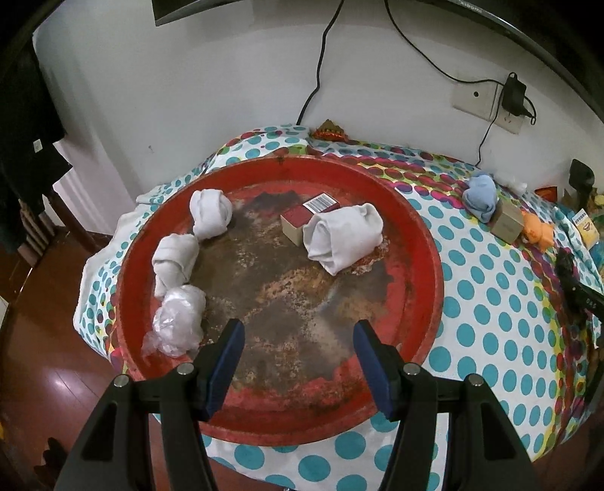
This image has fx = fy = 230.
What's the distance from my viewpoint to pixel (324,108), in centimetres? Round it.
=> About 37 cm.
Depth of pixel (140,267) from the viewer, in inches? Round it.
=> About 9 in.
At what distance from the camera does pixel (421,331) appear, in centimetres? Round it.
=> About 16 cm.
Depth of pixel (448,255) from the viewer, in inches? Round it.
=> About 9 in.
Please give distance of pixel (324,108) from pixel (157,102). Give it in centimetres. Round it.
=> About 41 cm.
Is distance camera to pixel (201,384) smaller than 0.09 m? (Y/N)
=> Y.
